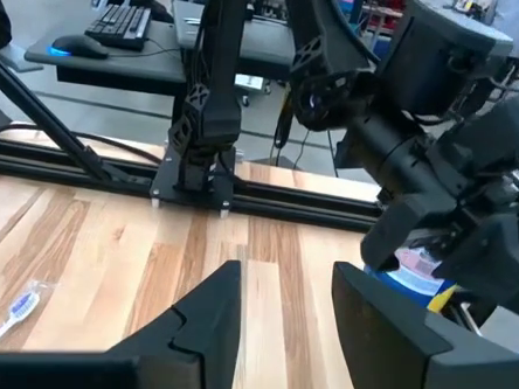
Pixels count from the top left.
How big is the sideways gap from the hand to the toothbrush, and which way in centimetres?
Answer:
24.1 centimetres left
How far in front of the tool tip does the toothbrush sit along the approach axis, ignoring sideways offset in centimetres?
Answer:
22.6 centimetres
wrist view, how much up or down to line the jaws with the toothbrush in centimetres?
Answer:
16.7 centimetres down
